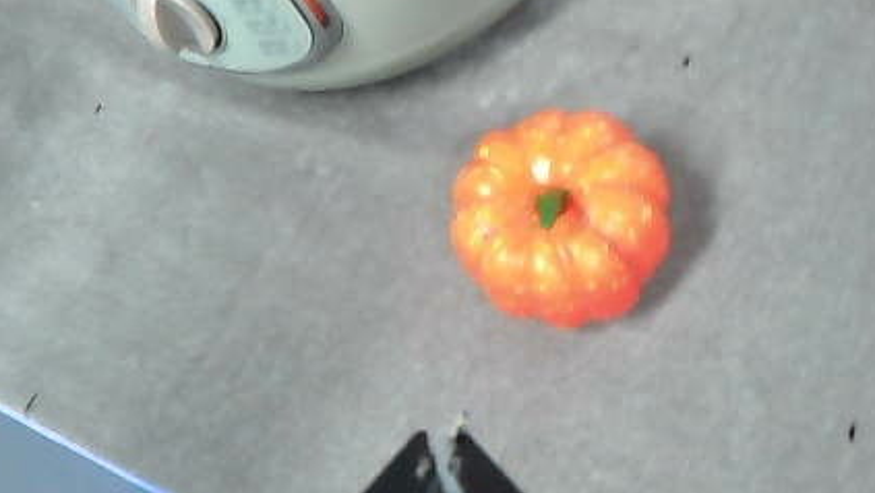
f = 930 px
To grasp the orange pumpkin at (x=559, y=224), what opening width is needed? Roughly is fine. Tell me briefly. Probably around 8 cm.
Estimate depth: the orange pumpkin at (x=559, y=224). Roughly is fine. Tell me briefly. It's 33 cm away.
